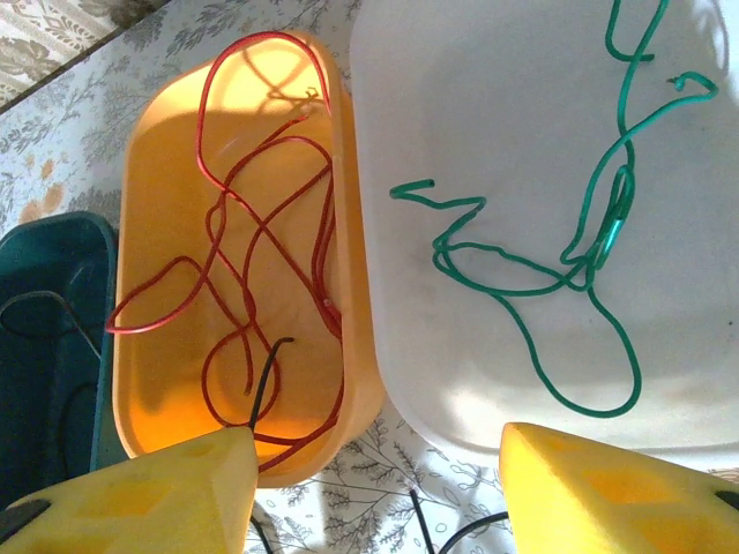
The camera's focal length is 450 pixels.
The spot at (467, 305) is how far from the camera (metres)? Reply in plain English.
In this image, the depth of the spot at (467, 305) is roughly 0.24 metres.
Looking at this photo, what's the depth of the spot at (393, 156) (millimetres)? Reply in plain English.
The estimated depth of the spot at (393, 156) from the camera is 242 millimetres.
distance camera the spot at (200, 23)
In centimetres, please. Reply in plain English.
The spot at (200, 23) has a depth from the camera of 39 centimetres.
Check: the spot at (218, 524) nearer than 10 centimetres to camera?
yes
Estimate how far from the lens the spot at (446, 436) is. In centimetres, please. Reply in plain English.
The spot at (446, 436) is at a depth of 18 centimetres.
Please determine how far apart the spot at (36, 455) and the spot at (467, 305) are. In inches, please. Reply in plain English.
A straight line from the spot at (36, 455) to the spot at (467, 305) would be 15 inches long.
